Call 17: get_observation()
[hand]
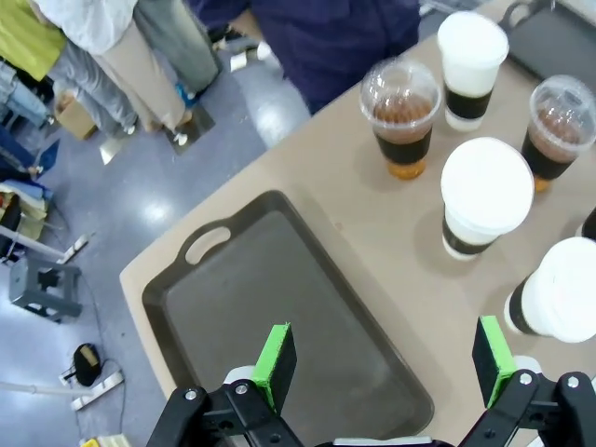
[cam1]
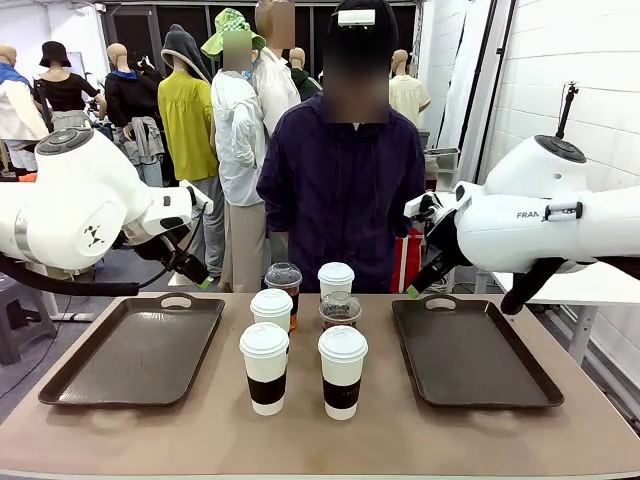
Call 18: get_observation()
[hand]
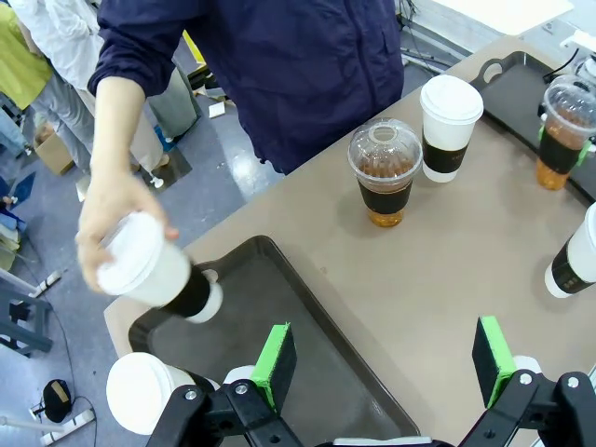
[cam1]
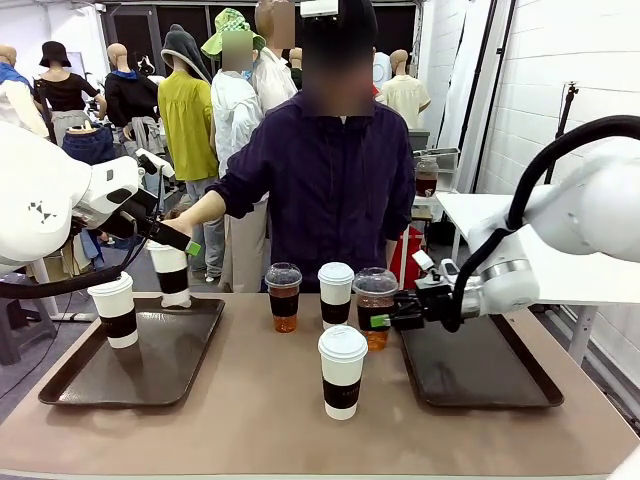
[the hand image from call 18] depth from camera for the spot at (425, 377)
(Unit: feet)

Somewhere near 1.3 ft.

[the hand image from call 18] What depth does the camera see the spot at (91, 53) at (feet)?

It's 3.9 ft away.

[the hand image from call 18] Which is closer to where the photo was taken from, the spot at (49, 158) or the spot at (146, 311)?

That would be the spot at (146, 311).

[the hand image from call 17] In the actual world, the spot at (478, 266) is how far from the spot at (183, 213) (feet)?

I get 5.1 ft.

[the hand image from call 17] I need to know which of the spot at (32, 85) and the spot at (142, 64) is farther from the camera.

The spot at (32, 85), by depth.

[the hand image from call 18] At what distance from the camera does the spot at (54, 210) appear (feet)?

Approximately 6.8 ft.

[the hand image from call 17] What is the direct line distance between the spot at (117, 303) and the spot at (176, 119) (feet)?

3.6 ft

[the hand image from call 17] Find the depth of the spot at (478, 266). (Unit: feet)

The camera is 1.3 ft from the spot at (478, 266).

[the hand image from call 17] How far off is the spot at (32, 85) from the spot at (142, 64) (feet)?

Roughly 9.5 ft.

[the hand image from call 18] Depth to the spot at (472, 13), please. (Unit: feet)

Roughly 3.7 ft from the viewpoint.

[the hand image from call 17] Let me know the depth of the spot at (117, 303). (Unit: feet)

Roughly 5.4 ft.

